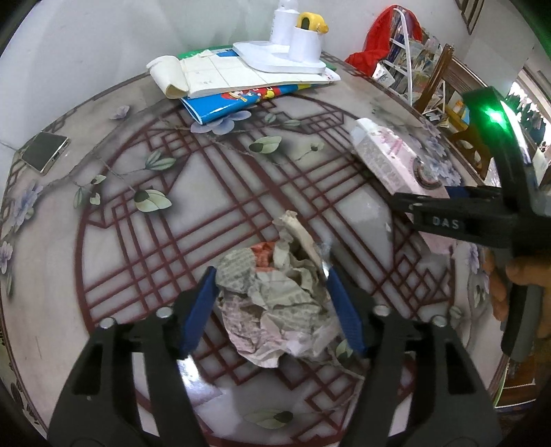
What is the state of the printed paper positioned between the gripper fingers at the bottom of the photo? The paper is crumpled into a wad.
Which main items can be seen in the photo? Patterned table, crumpled paper, black grippers, pink and white item, papers, white objects
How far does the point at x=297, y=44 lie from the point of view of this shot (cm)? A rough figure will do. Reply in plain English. I'd say 27 centimetres.
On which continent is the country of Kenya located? Africa
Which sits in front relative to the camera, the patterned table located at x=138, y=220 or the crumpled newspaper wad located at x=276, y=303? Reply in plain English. Looks like the crumpled newspaper wad.
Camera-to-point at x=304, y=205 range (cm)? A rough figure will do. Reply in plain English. Approximately 20 centimetres.
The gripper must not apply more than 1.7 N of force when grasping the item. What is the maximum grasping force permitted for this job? 1.7 N
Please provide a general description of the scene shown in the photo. A table decorated with lattice lines, flowers and leaves fills most of the view, and a crumpled wad of printed paper lies on it between the dark fingers of a gripper. Another black gripper, with a green light, reaches in from the right and is close to a pink and white item. Papers and white objects rest near the far edge of the table, with assorted household items in the background.
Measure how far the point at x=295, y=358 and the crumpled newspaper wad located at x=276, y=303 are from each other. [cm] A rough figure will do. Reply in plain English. Looks like 6 centimetres.
